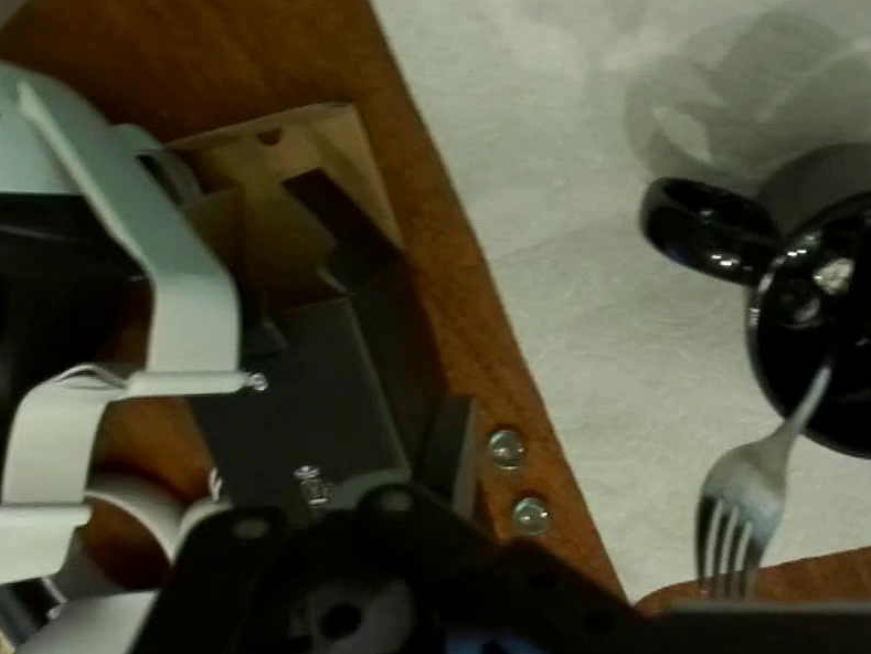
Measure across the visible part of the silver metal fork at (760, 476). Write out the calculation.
Physical span ≈ 2.1 cm
Opposite edges: (715, 461), (787, 486)
Span in the image = √((787 − 715)² + (486 − 461)²) = 76 px
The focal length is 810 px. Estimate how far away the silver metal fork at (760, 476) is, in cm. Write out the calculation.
Distance from the camera = focal length × physical span / span in the image = 810 × 2.1 / 76 = 22.4 cm
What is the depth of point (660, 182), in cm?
27.3
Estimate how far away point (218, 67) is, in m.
0.34
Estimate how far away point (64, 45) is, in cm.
34.8
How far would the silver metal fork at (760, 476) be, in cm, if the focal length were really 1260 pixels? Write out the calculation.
Distance from the camera = focal length × physical span / span in the image = 1260 × 2.1 / 76 = 34.8 cm
